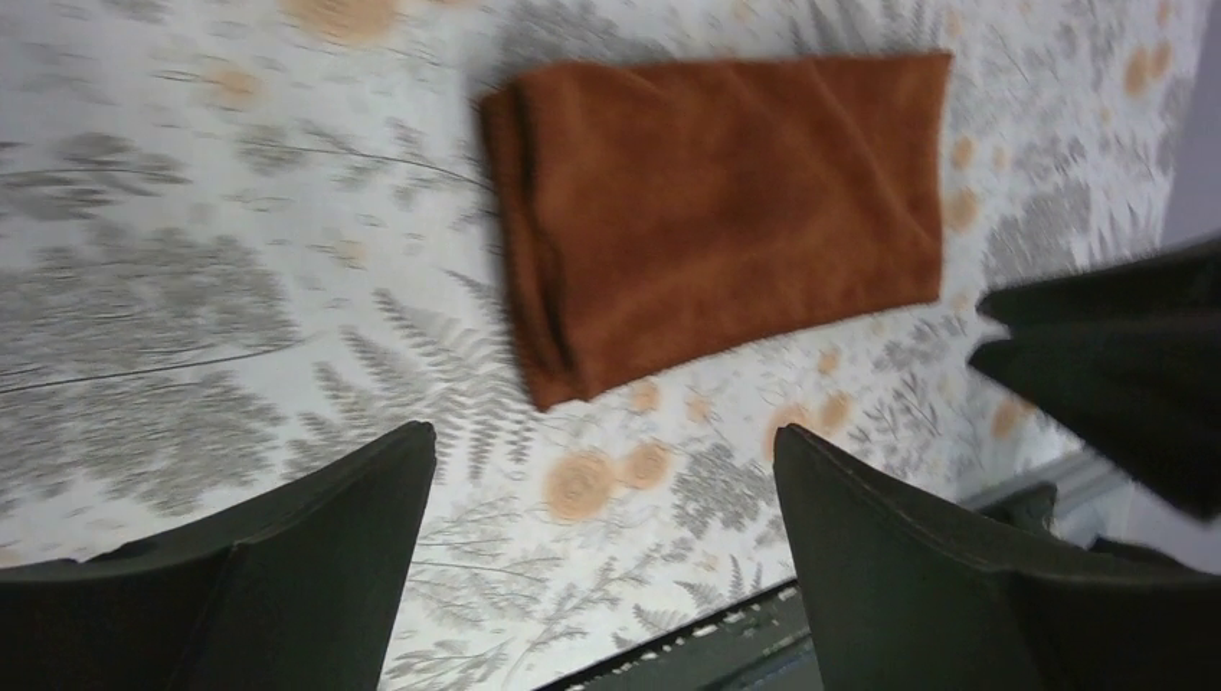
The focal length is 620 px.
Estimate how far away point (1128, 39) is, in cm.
49.1
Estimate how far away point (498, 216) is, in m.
0.265
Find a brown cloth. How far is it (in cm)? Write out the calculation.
Position in the image: (719, 195)
Opposite edges: (712, 62), (754, 339)
Apparent size = √((754 − 712)² + (339 − 62)²) = 280 px
True size ≈ 14.1 cm
Depth = focal length × true size / apparent size = 620 × 14.1 / 280 = 31.2 cm
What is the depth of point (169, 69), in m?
0.200
